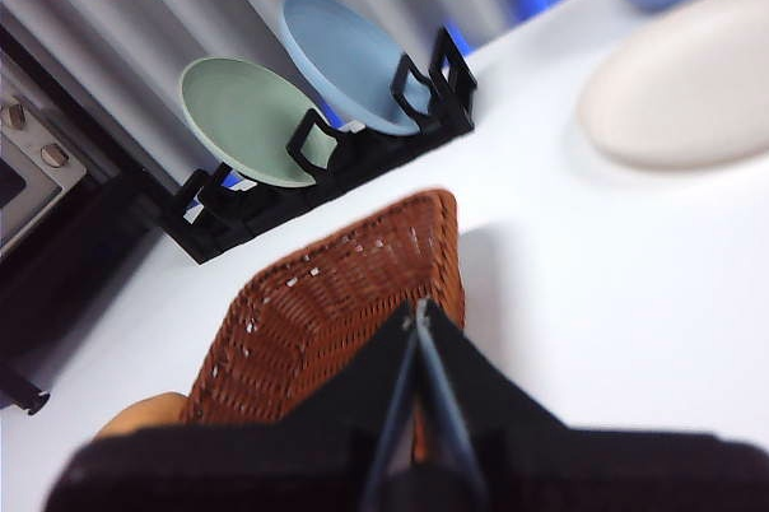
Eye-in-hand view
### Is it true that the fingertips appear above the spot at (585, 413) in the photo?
yes

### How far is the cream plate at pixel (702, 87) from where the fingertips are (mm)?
387

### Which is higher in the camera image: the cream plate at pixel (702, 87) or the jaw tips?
the cream plate at pixel (702, 87)

